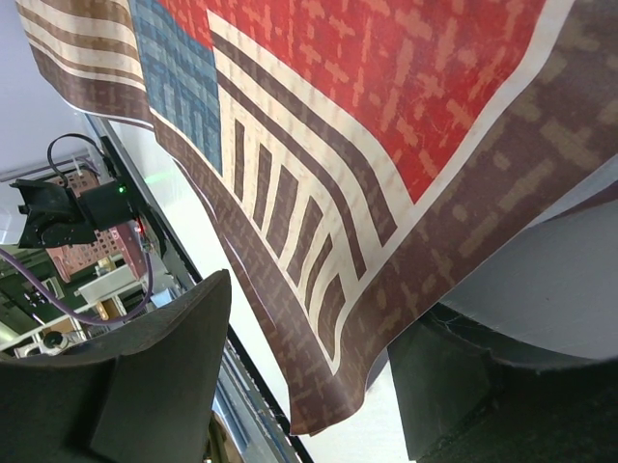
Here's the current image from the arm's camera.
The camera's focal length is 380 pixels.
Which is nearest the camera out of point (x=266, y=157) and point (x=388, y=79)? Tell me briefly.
It looks like point (x=388, y=79) is nearer.
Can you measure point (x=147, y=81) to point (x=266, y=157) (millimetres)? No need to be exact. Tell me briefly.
Straight line: 167 millimetres.
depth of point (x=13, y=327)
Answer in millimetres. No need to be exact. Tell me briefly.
Somewhere near 3508 millimetres.
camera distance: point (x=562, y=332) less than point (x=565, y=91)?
no
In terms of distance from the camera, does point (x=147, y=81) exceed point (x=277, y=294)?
yes
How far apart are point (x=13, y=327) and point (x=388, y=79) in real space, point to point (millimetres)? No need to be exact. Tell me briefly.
Straight line: 4507 millimetres.
